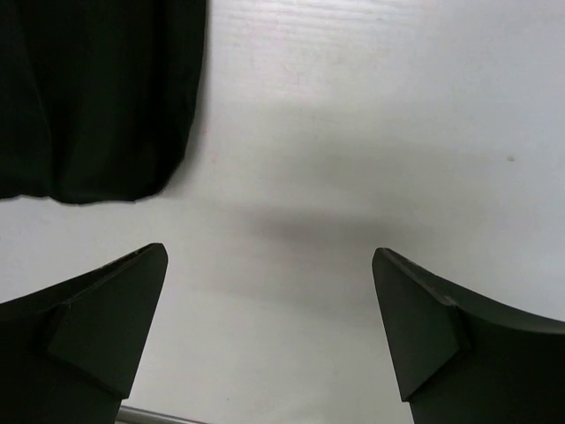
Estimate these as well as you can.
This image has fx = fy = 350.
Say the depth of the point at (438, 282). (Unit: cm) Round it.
Approximately 10 cm.
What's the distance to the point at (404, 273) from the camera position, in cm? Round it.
Looks like 11 cm.
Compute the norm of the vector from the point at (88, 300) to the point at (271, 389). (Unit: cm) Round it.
roughly 27 cm
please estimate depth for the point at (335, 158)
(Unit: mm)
Close to 231 mm.
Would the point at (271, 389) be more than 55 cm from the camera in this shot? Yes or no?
No
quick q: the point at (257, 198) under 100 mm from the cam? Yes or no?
No
